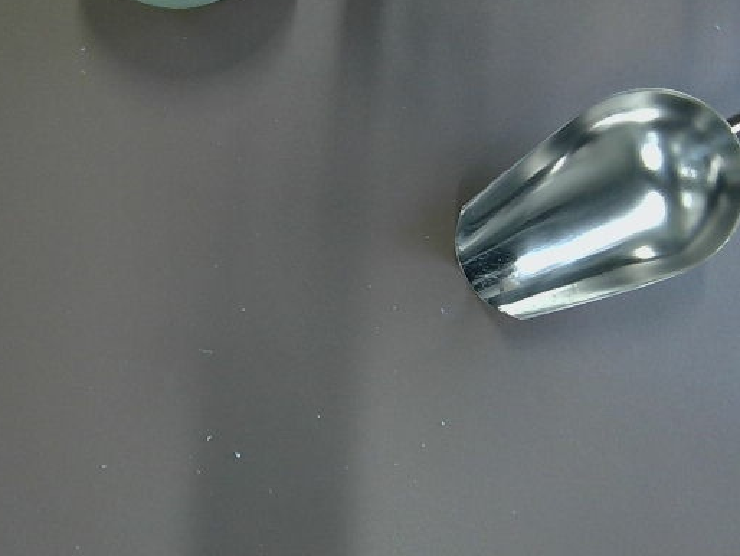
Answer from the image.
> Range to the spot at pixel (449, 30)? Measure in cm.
The spot at pixel (449, 30) appears at a camera distance of 39.1 cm.
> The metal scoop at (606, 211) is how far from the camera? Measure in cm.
Measured from the camera, the metal scoop at (606, 211) is 36.0 cm away.
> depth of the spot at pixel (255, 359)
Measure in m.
From where the picture was taken, the spot at pixel (255, 359) is about 0.385 m away.
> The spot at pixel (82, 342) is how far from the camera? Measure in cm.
The z-distance from the camera to the spot at pixel (82, 342) is 39.0 cm.
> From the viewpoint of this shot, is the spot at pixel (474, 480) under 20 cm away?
No.
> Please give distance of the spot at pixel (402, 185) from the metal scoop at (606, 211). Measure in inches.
The straight-line distance between the spot at pixel (402, 185) and the metal scoop at (606, 211) is 4.4 in.
